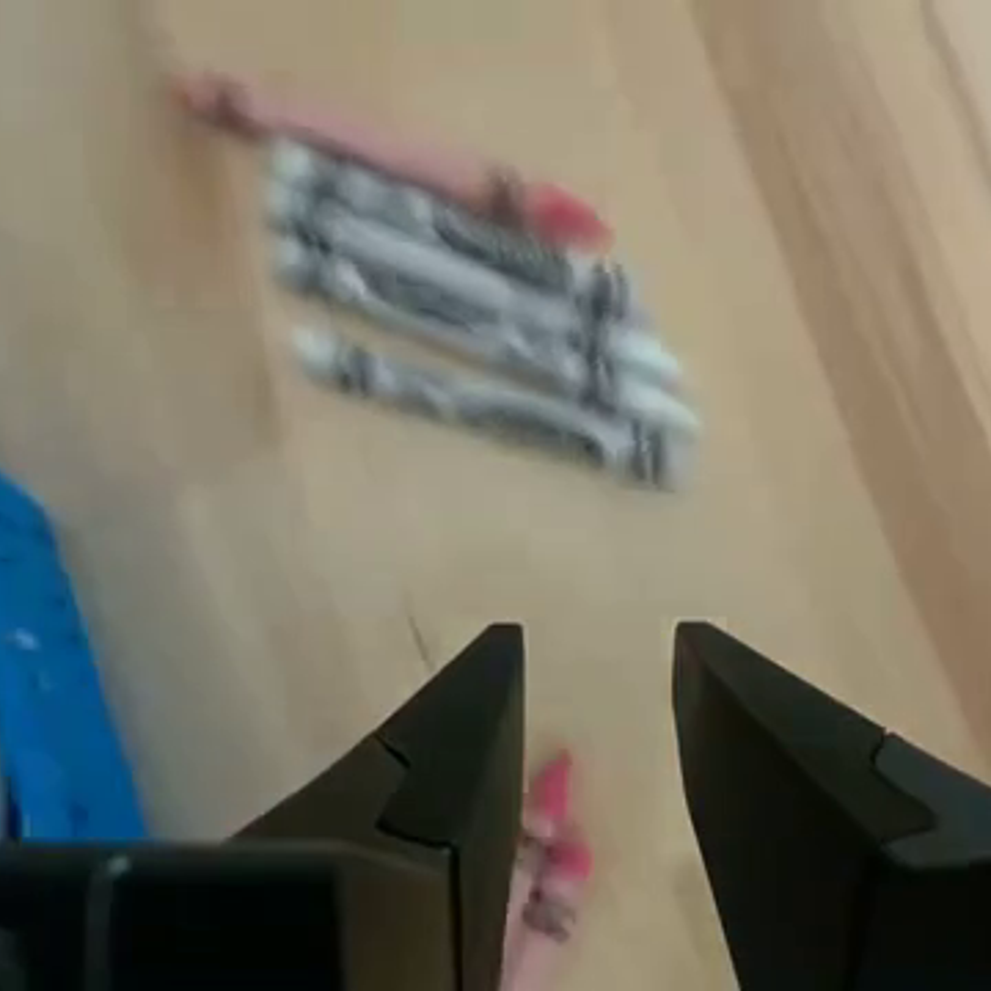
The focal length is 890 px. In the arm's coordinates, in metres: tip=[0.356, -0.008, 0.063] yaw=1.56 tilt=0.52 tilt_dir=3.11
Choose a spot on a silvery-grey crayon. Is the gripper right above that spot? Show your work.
Silvery-grey crayon: pixel (513, 414)
Where the gripper would land: (574, 648)
Offset right in the picture: about -0.012 m
Offset up in the picture: about 0.046 m
Picture right, in the arm's axes = (cos(yaw), sin(yaw)) = (cos(1.56), sin(1.56)) = (0.011, 1.000)
Picture up, in the arm's axes = (-sin(yaw), cos(yaw)) = (-1.000, 0.011)
Move = offset right * picture right + offset up * picture up = -0.012 * (0.011, 1.000) + 0.046 * (-1.000, 0.011) = (-0.046, -0.011) m
Target = tip + move = (0.356, -0.008) + (-0.046, -0.011) = (0.310, -0.019) m
Length of the move = sqrt((-0.046)^2 + (-0.011)^2) = 0.047 m
Lined up (within 0.02 m)? 0.047 >= 0.02, so no
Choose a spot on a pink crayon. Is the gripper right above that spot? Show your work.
Pink crayon: pixel (549, 918)
Where the gripper would land: (574, 648)
Offset right in the picture: about -0.005 m
Offset up in the picture: about -0.049 m
Picture right, in the arm's axes = (cos(yaw), sin(yaw)) = (cos(1.56), sin(1.56)) = (0.011, 1.000)
Picture up, in the arm's axes = (-sin(yaw), cos(yaw)) = (-1.000, 0.011)
Move = offset right * picture right + offset up * picture up = -0.005 * (0.011, 1.000) + (-0.049) * (-1.000, 0.011) = (0.049, -0.006) m
Target = tip + move = (0.356, -0.008) + (0.049, -0.006) = (0.405, -0.014) m
Length of the move = sqrt(0.049^2 + (-0.006)^2) = 0.049 m
Lined up (within 0.02 m)? 0.049 >= 0.02, so no
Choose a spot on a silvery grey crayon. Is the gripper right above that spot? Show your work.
Silvery grey crayon: pixel (557, 271)
Where the gripper would land: (574, 648)
Offset right in the picture: about -0.004 m
Offset up in the picture: about 0.075 m
Picture right, in the arm's axes = (cos(yaw), sin(yaw)) = (cos(1.56), sin(1.56)) = (0.011, 1.000)
Picture up, in the arm's axes = (-sin(yaw), cos(yaw)) = (-1.000, 0.011)
Move = offset right * picture right + offset up * picture up = -0.004 * (0.011, 1.000) + 0.075 * (-1.000, 0.011) = (-0.075, -0.003) m
Target = tip + move = (0.356, -0.008) + (-0.075, -0.003) = (0.281, -0.011) m
Length of the move = sqrt((-0.075)^2 + (-0.003)^2) = 0.075 m
Lined up (within 0.02 m)? 0.075 >= 0.02, so no
